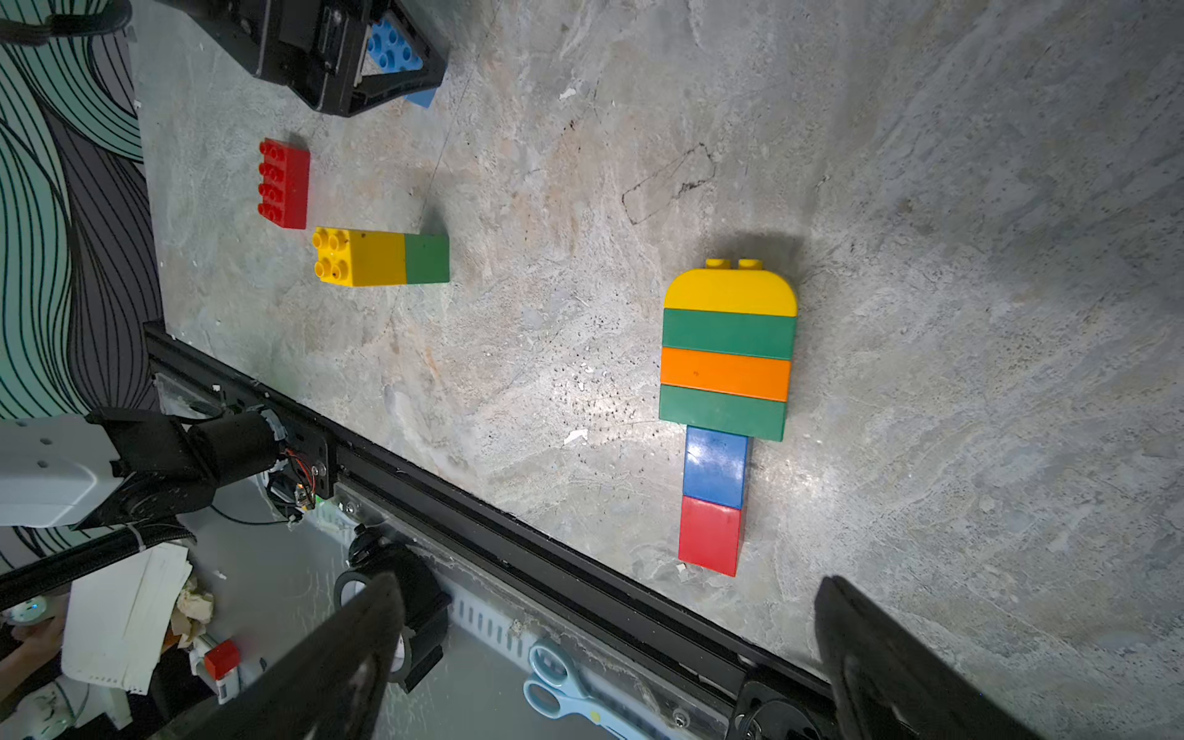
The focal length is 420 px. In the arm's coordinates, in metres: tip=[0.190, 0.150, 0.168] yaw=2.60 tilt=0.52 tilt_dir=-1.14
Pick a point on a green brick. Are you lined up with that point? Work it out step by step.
Green brick: pixel (754, 417)
Spot straight below the gripper: (718, 426)
Error right in the picture ~ 0.018 m
Error up in the picture ~ 0.007 m
Picture right, in the arm's axes = (cos(yaw), sin(yaw)) = (cos(2.60), sin(2.60)) = (-0.857, 0.516)
Picture up, in the arm's axes = (-sin(yaw), cos(yaw)) = (-0.516, -0.857)
Move = error right * picture right + error up * picture up = 0.018 * (-0.857, 0.516) + 0.007 * (-0.516, -0.857) = (-0.019, 0.003) m
Goal = tip + move = (0.190, 0.150) + (-0.019, 0.003) = (0.171, 0.153) m
Distance to move = sqrt((-0.019)**2 + 0.003**2) = 0.019 m
Lined up (within 0.02 m)? 0.019 < 0.02, so yes
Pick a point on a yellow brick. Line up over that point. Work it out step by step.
Yellow brick: pixel (359, 258)
Spot straight below the gripper: (718, 426)
Error right in the picture ~ -0.212 m
Error up in the picture ~ 0.080 m
Picture right, in the arm's axes = (cos(yaw), sin(yaw)) = (cos(2.60), sin(2.60)) = (-0.857, 0.516)
Picture up, in the arm's axes = (-sin(yaw), cos(yaw)) = (-0.516, -0.857)
Move = error right * picture right + error up * picture up = -0.212 * (-0.857, 0.516) + 0.080 * (-0.516, -0.857) = (0.140, -0.178) m
Goal = tip + move = (0.190, 0.150) + (0.140, -0.178) = (0.330, -0.028) m
Distance to move = sqrt(0.140**2 + (-0.178)**2) = 0.226 m
Already lined up (within 0.02 m)? 0.226 >= 0.02, so no
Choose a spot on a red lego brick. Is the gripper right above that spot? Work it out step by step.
Red lego brick: pixel (285, 163)
Spot straight below the gripper: (718, 426)
Error right in the picture ~ -0.369 m
Error up in the picture ~ 0.160 m
Picture right, in the arm's axes = (cos(yaw), sin(yaw)) = (cos(2.60), sin(2.60)) = (-0.857, 0.516)
Picture up, in the arm's axes = (-sin(yaw), cos(yaw)) = (-0.516, -0.857)
Move = error right * picture right + error up * picture up = -0.369 * (-0.857, 0.516) + 0.160 * (-0.516, -0.857) = (0.234, -0.328) m
Goal = tip + move = (0.190, 0.150) + (0.234, -0.328) = (0.424, -0.178) m
Distance to move = sqrt(0.234**2 + (-0.328)**2) = 0.403 m
Lined up (within 0.02 m)? 0.403 >= 0.02, so no
